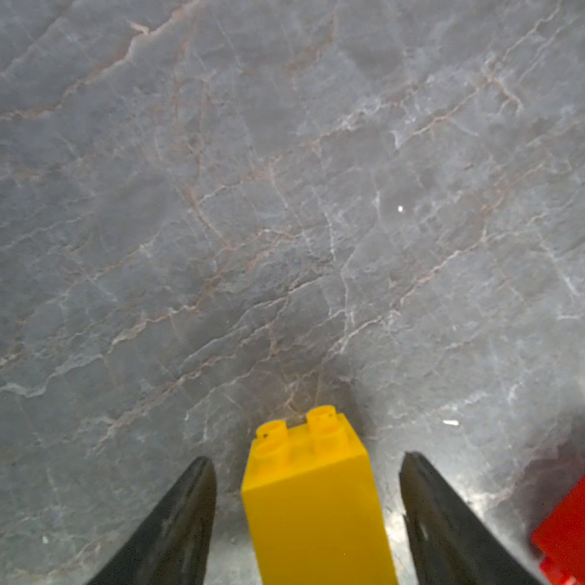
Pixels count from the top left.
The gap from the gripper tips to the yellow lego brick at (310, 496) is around 17 mm.
